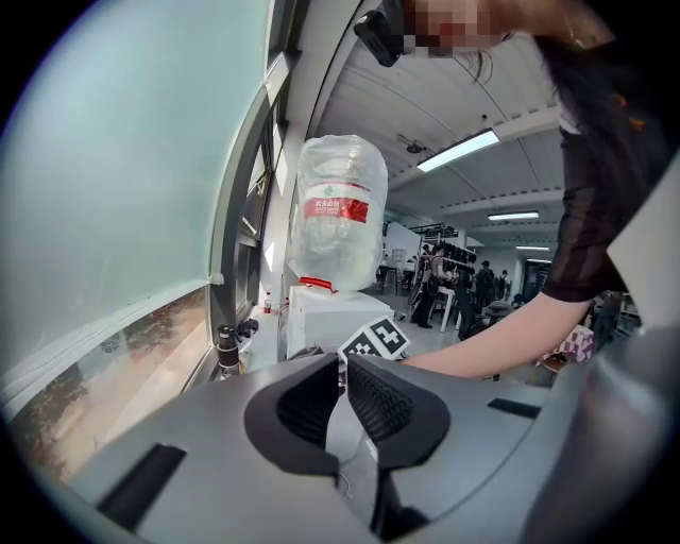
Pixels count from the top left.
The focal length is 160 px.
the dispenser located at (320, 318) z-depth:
37 centimetres
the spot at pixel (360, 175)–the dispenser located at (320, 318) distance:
38 centimetres
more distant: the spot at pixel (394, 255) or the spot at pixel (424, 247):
The spot at pixel (394, 255)
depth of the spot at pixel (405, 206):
373 centimetres
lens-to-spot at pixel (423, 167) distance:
192 centimetres
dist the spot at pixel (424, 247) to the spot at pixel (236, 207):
382 centimetres
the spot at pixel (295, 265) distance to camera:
48 centimetres
